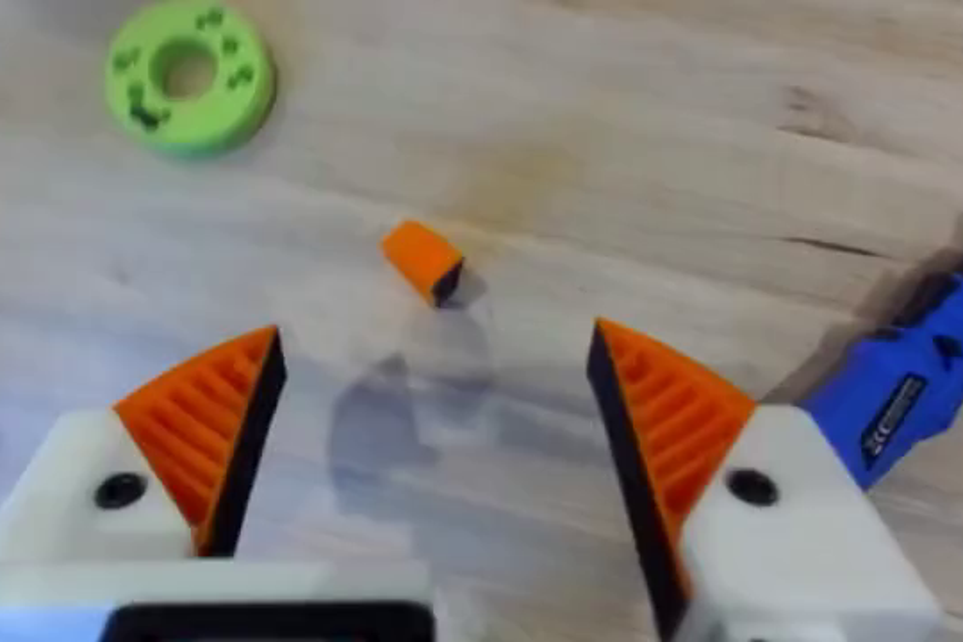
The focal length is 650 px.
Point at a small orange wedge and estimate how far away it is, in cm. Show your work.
Pixel: (423, 259)
Edge pixels: (406, 277), (444, 239)
Apparent size = sqrt((444 - 406)**2 + (277 - 239)**2) = 54 px
Physical size ~ 2.3 cm
Distance from the camera = focal length * physical size / apparent size = 650 * 2.3 / 54 = 27.7 cm
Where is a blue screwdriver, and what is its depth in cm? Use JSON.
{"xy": [915, 373], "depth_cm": 30.9}
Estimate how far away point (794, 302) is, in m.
0.351
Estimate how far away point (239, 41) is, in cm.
35.4
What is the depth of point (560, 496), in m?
0.345
